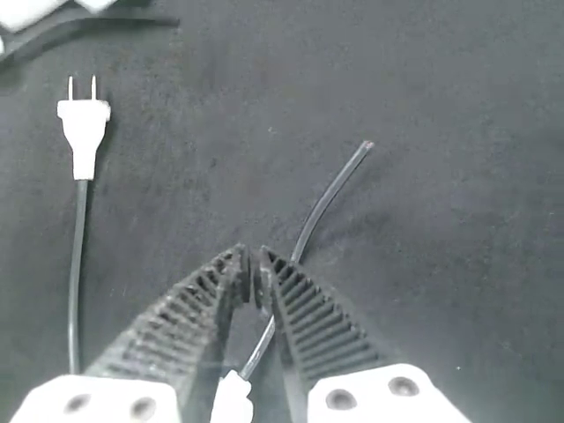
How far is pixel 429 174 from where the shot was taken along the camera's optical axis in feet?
0.687

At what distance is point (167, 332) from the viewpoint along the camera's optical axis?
0.092 meters

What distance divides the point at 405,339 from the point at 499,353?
44 mm

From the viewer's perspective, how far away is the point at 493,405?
189 millimetres

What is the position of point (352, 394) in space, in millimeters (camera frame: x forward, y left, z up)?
(75, -14, -35)

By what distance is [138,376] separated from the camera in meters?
0.080

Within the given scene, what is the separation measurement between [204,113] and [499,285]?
176 mm

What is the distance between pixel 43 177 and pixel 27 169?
0.034 feet

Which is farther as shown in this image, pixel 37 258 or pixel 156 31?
pixel 156 31

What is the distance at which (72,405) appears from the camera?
0.073 metres

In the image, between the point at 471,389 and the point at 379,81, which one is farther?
the point at 379,81

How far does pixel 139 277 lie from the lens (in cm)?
20.5

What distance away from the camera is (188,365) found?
3.28 inches

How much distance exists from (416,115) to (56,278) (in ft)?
0.677

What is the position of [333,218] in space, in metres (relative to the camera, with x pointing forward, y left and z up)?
(0.207, -0.029, -0.007)

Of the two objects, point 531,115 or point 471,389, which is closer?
point 471,389

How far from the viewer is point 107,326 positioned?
20.1 centimetres

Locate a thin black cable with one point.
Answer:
(326, 198)
